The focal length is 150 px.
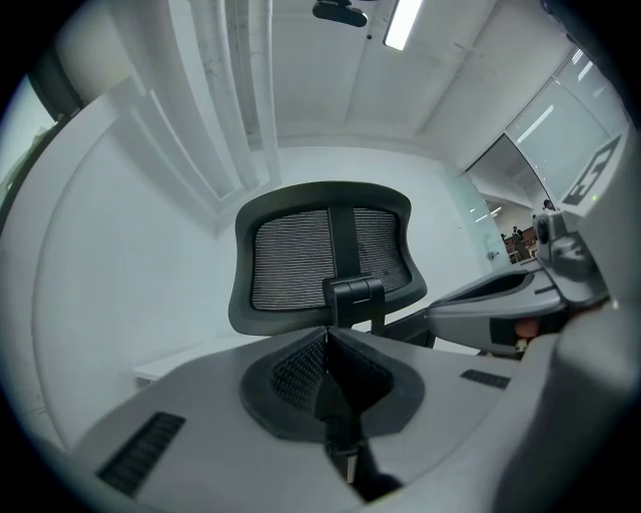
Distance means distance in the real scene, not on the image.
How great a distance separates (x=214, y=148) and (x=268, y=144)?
36.5 centimetres

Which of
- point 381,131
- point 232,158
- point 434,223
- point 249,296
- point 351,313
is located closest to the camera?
point 351,313

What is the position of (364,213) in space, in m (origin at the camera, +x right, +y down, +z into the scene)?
(0.055, -0.055, 0.196)

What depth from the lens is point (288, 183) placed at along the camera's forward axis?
119.6cm

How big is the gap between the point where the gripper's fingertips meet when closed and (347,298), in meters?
0.04

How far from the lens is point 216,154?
78.7cm

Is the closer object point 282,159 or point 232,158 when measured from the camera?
point 232,158

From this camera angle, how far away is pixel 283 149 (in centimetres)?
138.8

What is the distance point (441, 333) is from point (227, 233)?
3.976 feet

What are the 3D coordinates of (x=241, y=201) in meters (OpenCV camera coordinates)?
(-0.656, -0.428, 1.097)

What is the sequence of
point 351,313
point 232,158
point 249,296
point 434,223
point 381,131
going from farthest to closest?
point 381,131
point 434,223
point 232,158
point 249,296
point 351,313

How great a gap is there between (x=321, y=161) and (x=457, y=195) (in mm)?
1846

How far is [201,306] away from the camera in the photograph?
0.69 m

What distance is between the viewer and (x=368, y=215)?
200 millimetres

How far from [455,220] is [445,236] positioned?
37.8 cm

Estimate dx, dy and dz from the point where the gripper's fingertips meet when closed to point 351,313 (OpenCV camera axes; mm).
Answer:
(21, 7, 40)

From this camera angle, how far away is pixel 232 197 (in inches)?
43.52

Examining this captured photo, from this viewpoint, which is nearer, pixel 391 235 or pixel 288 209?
pixel 288 209

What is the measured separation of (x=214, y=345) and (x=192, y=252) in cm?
52.3

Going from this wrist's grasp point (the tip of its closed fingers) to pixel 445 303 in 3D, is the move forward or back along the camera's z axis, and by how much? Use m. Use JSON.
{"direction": "back", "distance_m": 0.023}

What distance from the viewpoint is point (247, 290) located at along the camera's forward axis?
0.638 ft

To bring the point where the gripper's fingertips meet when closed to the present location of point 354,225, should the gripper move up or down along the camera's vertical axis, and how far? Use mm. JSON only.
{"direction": "up", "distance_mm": 90}

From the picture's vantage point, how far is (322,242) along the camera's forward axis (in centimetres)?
18.4

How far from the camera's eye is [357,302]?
0.15 m

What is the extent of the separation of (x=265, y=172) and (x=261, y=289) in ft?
4.10

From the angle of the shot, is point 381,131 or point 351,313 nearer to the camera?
point 351,313

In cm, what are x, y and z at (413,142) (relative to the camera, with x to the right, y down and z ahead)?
(148.3, -185.7, 194.5)
